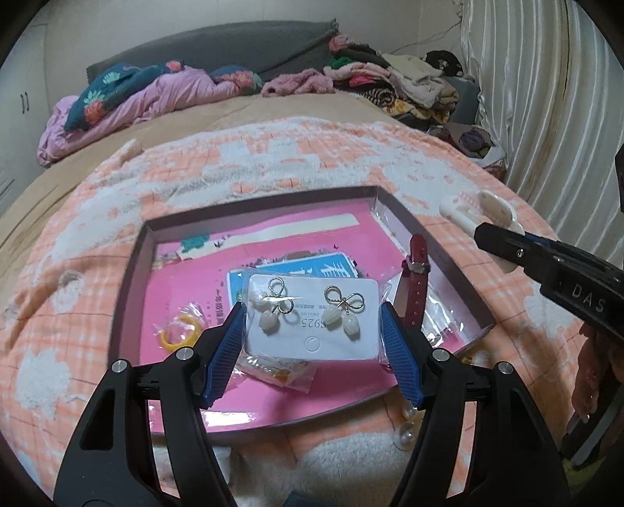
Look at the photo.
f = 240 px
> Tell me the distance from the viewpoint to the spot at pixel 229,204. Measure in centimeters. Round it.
It's about 26 cm away.
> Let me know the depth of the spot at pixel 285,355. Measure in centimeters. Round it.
I'd estimate 10 cm.
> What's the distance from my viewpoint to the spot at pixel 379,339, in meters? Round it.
0.11 m or so.
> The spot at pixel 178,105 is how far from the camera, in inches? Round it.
Approximately 39 in.
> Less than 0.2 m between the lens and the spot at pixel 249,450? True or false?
true
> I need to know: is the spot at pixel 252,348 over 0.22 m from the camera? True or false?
false
